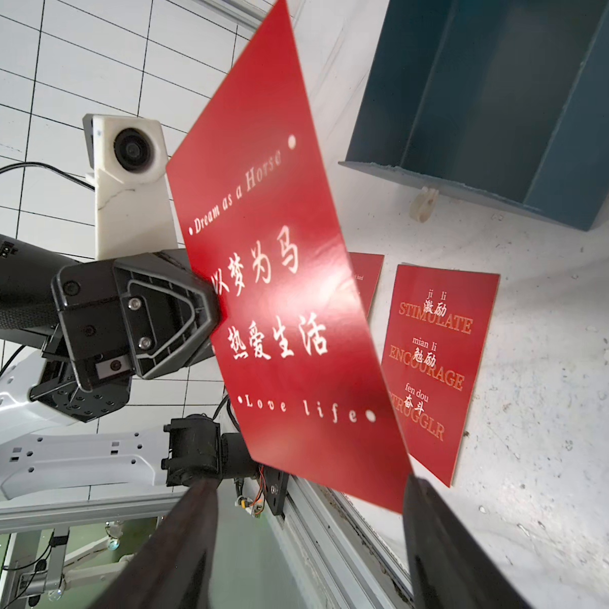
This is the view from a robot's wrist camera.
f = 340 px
Prompt: If I wanted my jaws lined up with the red postcard at pixel [254, 204], how far would I slide sideways (cm)?
Response: left by 1.9 cm

Prompt: Along the approach axis only, how far from the fingertips to the red postcard at pixel [254, 204]?
[A] 10.0 cm [B] 5.6 cm
Response: [B]

Prompt: Up or down, and how much, to bring the fingers in line with the red postcard at pixel [254, 204] in the wrist camera picture?
[A] up by 6.4 cm [B] down by 6.4 cm
Response: [A]

